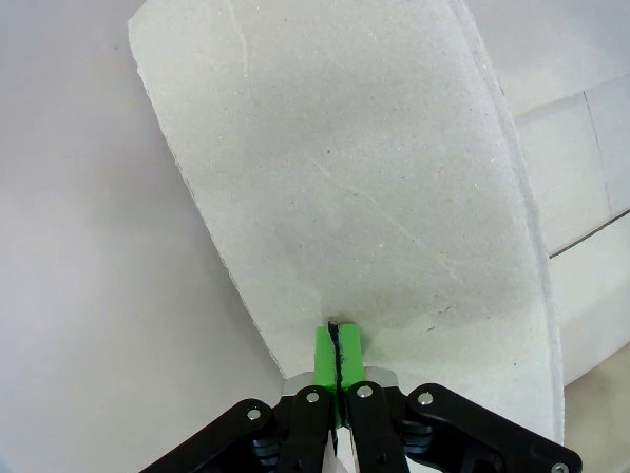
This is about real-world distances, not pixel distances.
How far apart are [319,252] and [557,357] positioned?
0.345 ft

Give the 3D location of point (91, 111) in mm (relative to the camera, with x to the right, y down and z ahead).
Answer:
(-130, -73, 188)

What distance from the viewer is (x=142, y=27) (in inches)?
5.89

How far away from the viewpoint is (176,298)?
0.716 feet

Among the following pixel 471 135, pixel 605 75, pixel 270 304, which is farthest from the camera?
pixel 605 75

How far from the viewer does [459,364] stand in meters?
0.139

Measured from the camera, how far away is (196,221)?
20.8 centimetres

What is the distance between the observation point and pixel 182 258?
212 mm

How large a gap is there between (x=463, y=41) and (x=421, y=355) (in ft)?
0.374

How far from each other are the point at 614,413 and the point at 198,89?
339 millimetres

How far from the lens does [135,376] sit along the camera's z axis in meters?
0.231

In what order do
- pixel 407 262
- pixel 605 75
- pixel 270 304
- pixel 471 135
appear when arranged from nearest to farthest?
1. pixel 471 135
2. pixel 407 262
3. pixel 270 304
4. pixel 605 75

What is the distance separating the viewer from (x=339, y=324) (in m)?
0.152

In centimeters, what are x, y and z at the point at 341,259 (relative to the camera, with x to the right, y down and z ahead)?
(1.0, 0.8, 14.2)

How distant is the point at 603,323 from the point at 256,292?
0.882 feet

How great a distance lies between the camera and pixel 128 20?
17.7 cm

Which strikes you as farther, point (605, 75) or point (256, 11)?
point (605, 75)

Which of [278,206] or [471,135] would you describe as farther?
[278,206]

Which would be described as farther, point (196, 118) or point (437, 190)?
point (196, 118)

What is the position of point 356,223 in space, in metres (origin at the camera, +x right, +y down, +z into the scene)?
(0.014, -0.005, 0.134)

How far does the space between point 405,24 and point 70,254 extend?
0.737 ft

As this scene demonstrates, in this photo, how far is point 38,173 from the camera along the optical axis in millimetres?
195

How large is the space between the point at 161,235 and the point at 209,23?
0.124 meters
